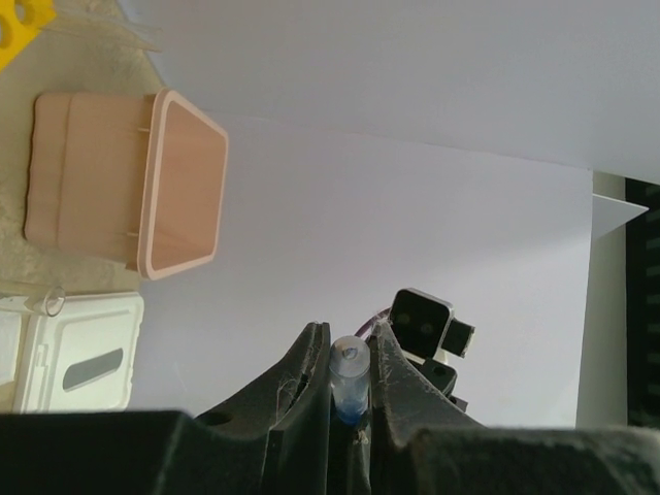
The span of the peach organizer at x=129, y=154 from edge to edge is 171mm.
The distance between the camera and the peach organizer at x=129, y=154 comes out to 462mm.
